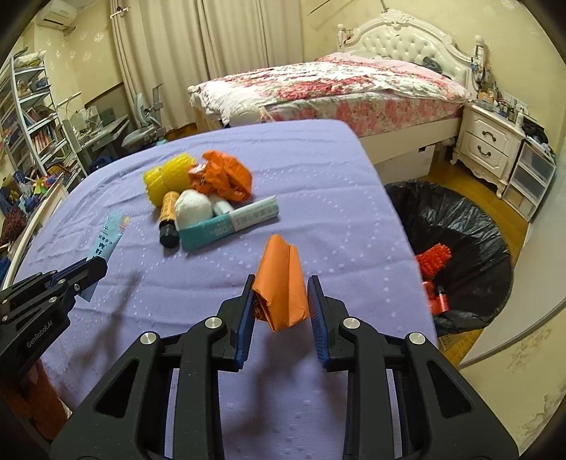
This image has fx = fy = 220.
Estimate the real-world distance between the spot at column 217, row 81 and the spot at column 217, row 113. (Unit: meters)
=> 0.76 meters
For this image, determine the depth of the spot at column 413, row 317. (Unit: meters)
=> 0.12 meters
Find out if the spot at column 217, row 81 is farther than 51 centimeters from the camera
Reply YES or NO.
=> YES
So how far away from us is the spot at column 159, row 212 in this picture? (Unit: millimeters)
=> 241 millimeters
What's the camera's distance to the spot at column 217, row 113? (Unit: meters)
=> 0.69 meters
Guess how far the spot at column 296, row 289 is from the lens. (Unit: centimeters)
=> 11 centimeters
